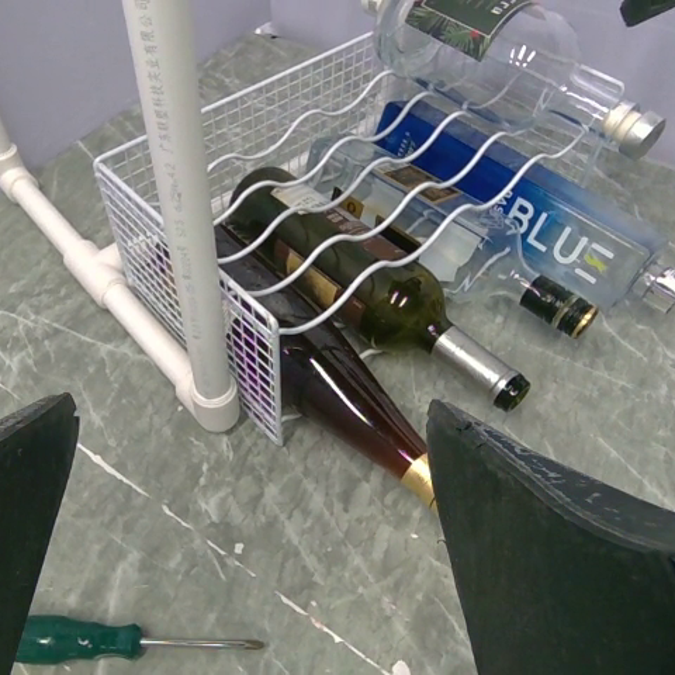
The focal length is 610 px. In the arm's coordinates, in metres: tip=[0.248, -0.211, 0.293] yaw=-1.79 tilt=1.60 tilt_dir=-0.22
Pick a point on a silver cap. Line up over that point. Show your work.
Silver cap: at (633, 127)
Where the gripper would land: (285, 674)
Offset right in the picture ≈ 0.253 m
Offset up in the picture ≈ 0.312 m
Picture right, in the arm's axes = (cos(yaw), sin(yaw)) = (cos(-1.79), sin(-1.79)) = (-0.217, -0.976)
Picture up, in the arm's axes = (-sin(yaw), cos(yaw)) = (0.976, -0.217)
Move = offset right × picture right + offset up × picture up = 0.253 × (-0.217, -0.976) + 0.312 × (0.976, -0.217) = (0.250, -0.315) m
Goal = tip + move = (0.248, -0.211) + (0.250, -0.315) = (0.498, -0.526) m
Distance to move = √(0.250² + (-0.315)²) = 0.402 m
Lined up before the move (within 0.02 m)? 0.402 ≥ 0.02, so no
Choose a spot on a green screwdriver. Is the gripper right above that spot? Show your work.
Green screwdriver: at (58, 640)
Where the gripper would land: (285, 674)
Offset right in the picture ≈ -0.133 m
Offset up in the picture ≈ 0.012 m
Picture right, in the arm's axes = (cos(yaw), sin(yaw)) = (cos(-1.79), sin(-1.79)) = (-0.217, -0.976)
Picture up, in the arm's axes = (-sin(yaw), cos(yaw)) = (0.976, -0.217)
Move = offset right × picture right + offset up × picture up = -0.133 × (-0.217, -0.976) + 0.012 × (0.976, -0.217) = (0.041, 0.127) m
Goal = tip + move = (0.248, -0.211) + (0.041, 0.127) = (0.289, -0.084) m
Distance to move = √(0.041² + 0.127²) = 0.133 m
Lined up (within 0.02 m)? 0.133 ≥ 0.02, so no
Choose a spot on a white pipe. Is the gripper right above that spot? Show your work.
White pipe: at (194, 214)
Where the gripper would land: (285, 674)
Offset right in the picture ≈ -0.037 m
Offset up in the picture ≈ 0.157 m
Picture right, in the arm's axes = (cos(yaw), sin(yaw)) = (cos(-1.79), sin(-1.79)) = (-0.217, -0.976)
Picture up, in the arm's axes = (-sin(yaw), cos(yaw)) = (0.976, -0.217)
Move = offset right × picture right + offset up × picture up = -0.037 × (-0.217, -0.976) + 0.157 × (0.976, -0.217) = (0.161, 0.002) m
Goal = tip + move = (0.248, -0.211) + (0.161, 0.002) = (0.409, -0.209) m
Distance to move = √(0.161² + 0.002²) = 0.161 m
Lined up (within 0.02 m)? 0.161 ≥ 0.02, so no
